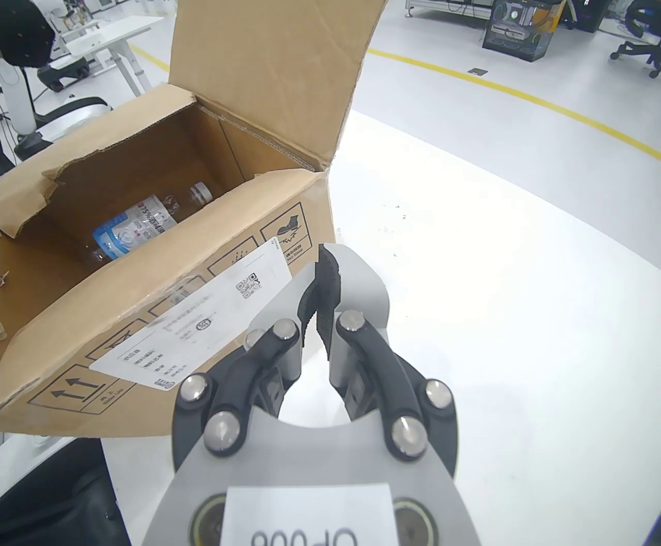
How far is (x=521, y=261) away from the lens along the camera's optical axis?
0.278 meters

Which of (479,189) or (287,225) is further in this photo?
(479,189)

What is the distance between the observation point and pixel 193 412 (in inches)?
2.51

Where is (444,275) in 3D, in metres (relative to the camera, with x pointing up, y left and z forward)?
(-0.014, -0.140, 0.284)

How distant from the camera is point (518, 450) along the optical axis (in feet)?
0.629

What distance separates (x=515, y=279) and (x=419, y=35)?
3108mm

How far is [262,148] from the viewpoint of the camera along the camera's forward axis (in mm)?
209

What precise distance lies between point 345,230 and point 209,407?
294mm

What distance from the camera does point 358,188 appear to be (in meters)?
0.381

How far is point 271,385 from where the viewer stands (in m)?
0.078

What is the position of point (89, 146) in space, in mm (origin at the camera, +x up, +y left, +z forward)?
(112, 222, 221)

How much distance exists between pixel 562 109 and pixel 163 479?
2413 millimetres

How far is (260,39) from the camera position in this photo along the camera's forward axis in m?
0.174

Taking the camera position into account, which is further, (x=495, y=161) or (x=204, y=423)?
(x=495, y=161)

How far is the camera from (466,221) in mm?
319

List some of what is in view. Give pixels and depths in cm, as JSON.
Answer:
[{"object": "blue label", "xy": [135, 225], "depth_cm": 28.3}, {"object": "labelled box wall", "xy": [288, 227], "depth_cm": 16.6}]

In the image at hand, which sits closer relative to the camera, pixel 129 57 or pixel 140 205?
pixel 140 205

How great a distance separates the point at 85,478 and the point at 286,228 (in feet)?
2.582
